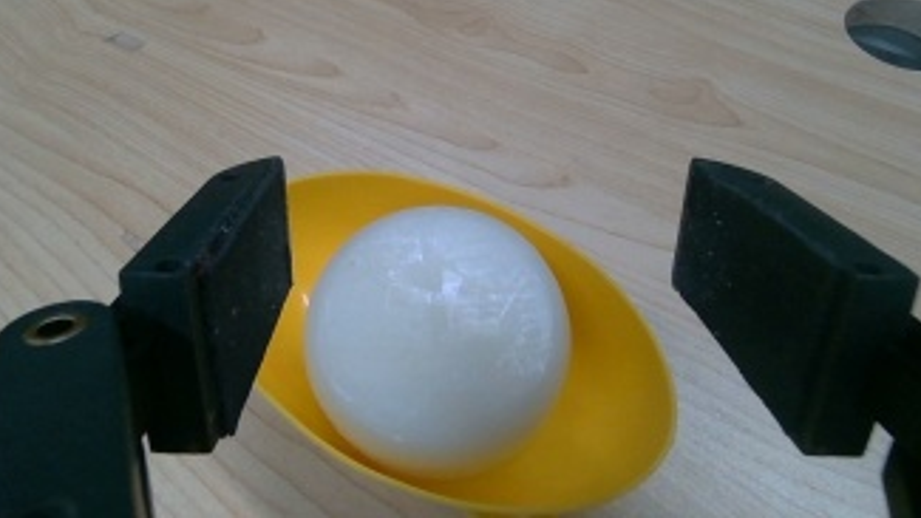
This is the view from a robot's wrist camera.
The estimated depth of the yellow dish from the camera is 14.5 cm.
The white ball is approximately 6.2 cm in width.
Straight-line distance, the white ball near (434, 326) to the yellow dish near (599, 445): 4.9 cm.
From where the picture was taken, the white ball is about 14.2 cm away.
